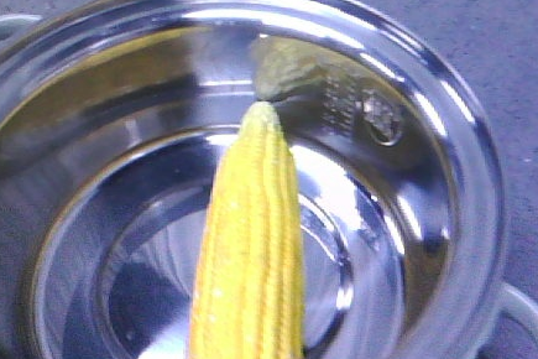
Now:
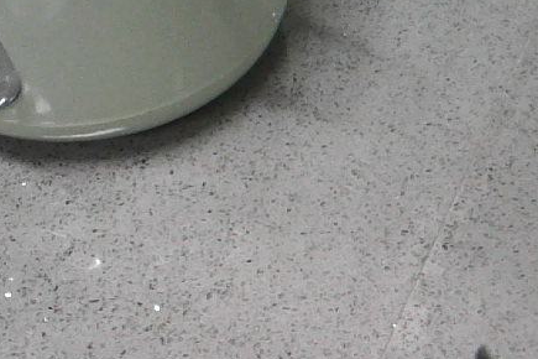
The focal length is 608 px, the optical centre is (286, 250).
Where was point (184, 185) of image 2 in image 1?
out of view
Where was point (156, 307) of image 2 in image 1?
out of view
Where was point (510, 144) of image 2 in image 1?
out of view
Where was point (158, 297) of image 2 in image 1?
out of view
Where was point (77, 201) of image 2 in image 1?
out of view
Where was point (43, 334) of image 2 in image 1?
out of view
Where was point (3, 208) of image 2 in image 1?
out of view
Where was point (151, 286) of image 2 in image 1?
out of view
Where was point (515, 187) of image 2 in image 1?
out of view
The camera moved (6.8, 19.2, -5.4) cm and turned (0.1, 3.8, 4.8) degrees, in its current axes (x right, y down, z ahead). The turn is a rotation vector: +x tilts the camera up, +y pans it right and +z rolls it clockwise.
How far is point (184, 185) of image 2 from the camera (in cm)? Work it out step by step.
In image 1: out of view, so can't triangulate
Depth by eye ~ 33.7 cm
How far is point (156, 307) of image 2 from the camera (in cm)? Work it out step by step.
In image 1: out of view, so can't triangulate
Depth by eye ~ 30.0 cm
